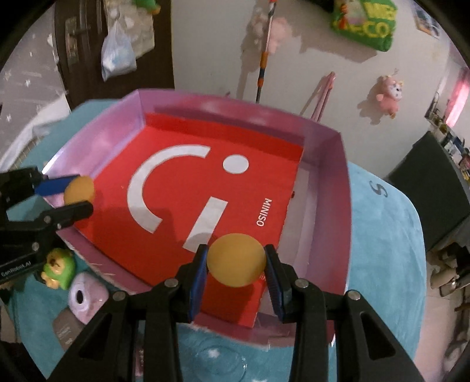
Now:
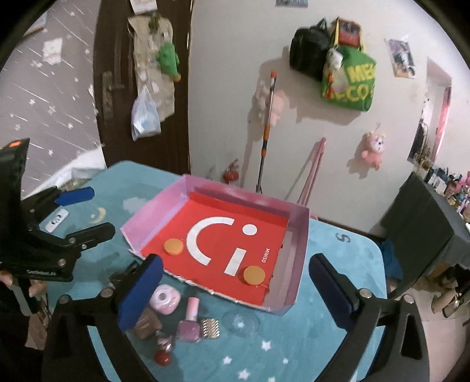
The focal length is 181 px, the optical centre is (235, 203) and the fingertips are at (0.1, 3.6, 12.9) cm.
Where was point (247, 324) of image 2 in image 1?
[226, 353]
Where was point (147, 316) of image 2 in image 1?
[68, 327]
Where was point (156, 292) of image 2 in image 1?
[72, 289]
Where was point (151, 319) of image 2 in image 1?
[74, 332]
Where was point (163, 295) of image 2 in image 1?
[80, 294]
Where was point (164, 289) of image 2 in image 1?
[82, 283]
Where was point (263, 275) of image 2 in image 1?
[259, 254]
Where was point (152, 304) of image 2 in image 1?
[70, 308]
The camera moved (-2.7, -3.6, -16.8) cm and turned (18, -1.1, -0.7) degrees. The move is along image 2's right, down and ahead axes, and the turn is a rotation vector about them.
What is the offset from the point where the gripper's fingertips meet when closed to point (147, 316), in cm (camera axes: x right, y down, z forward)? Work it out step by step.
In image 1: (68, 327)
Lens distortion: too large to triangulate
Estimated depth ≈ 21.4 cm
Right of the camera ≈ -13.5 cm
Down from the camera ≈ 17.3 cm
Offset = (right, down, depth) − fingertips = (-13.5, 17.3, 21.4) − (0.1, 3.6, 12.9) = (-13.6, 13.7, 8.5) cm
Between the fingers? no
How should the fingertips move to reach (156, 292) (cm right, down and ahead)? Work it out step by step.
In image 1: (72, 289)
Lens distortion: too large to triangulate
Estimated depth ≈ 24.6 cm
Right of the camera ≈ -12.8 cm
Down from the camera ≈ 14.4 cm
Offset = (right, down, depth) − fingertips = (-12.8, 14.4, 24.6) − (0.1, 3.6, 12.9) = (-12.9, 10.8, 11.7) cm
Between the fingers? no
